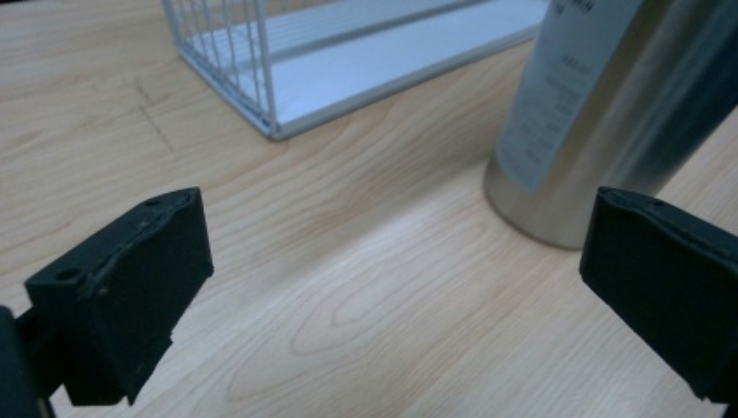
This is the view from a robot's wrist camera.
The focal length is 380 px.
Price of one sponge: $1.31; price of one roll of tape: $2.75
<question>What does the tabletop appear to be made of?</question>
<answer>Light wood or wood laminate</answer>
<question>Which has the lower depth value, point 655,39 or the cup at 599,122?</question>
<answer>Point 655,39.</answer>
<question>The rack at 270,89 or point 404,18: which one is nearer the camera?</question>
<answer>The rack at 270,89.</answer>
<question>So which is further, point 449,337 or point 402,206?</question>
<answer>Point 402,206.</answer>
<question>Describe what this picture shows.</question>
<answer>Two black gripper fingers reach over a pale wood-grain table, with a shiny metal cylinder on the right and a white wire-sided rack at the back.</answer>
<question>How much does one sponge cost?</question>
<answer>One sponge costs $1.31.</answer>
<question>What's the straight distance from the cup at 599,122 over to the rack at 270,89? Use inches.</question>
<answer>7.0 inches.</answer>
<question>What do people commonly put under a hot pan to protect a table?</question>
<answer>A trivet or heatproof mat</answer>
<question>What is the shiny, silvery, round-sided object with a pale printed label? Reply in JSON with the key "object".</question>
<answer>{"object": "metal cylindrical container"}</answer>
